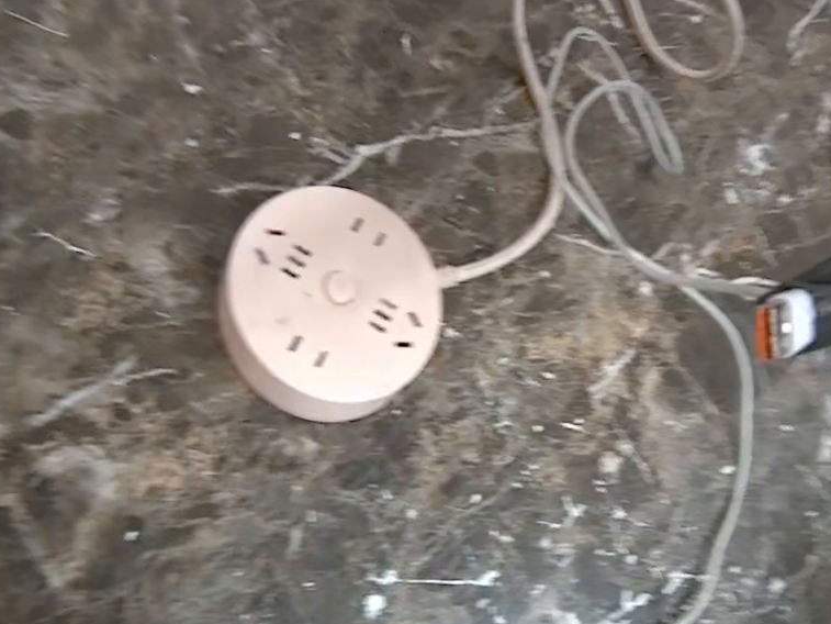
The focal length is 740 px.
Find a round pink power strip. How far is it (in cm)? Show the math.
Position in the image: (333, 276)
Opposite edges: (234, 242), (422, 367)
Apparent size = √((422 − 234)² + (367 − 242)²) = 226 px
Real size ≈ 9.9 cm
Depth = focal length × real size ÷ apparent size = 740 × 9.9 ÷ 226 = 32.4 cm
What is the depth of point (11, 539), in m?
0.281
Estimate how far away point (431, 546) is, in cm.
33.7
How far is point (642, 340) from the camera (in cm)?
42.6
